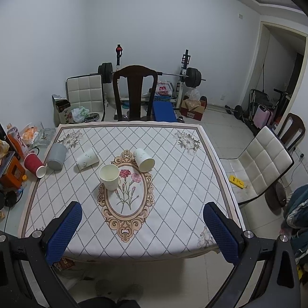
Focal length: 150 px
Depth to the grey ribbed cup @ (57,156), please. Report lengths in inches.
21.1 inches.
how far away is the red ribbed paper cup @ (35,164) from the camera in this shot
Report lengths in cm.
49.1 centimeters.
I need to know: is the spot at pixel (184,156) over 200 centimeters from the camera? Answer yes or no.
No.
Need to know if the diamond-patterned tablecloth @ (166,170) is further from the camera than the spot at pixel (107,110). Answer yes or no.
No.
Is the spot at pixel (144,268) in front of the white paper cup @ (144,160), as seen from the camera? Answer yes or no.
No.
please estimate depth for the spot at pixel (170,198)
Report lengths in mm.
544 millimeters.
